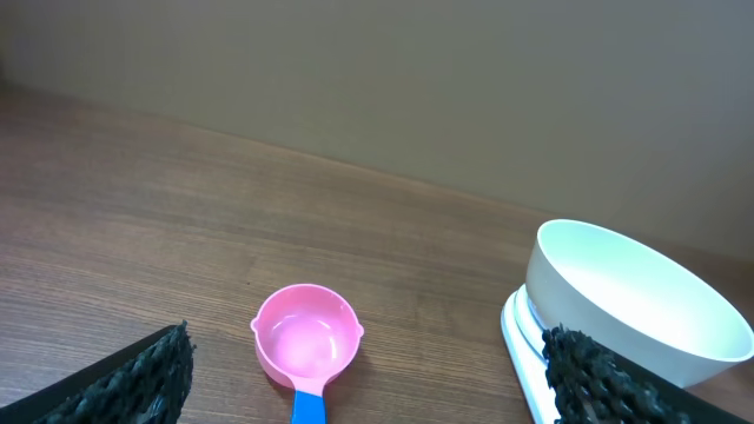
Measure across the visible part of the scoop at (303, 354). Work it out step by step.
Physical span ≈ 7.1 cm
Edges: (268, 373), (361, 325)
Span in the image = √((361 - 268)² + (373 - 325)²) = 105 px
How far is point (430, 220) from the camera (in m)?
0.529
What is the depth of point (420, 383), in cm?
29.6
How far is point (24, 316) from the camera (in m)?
0.260
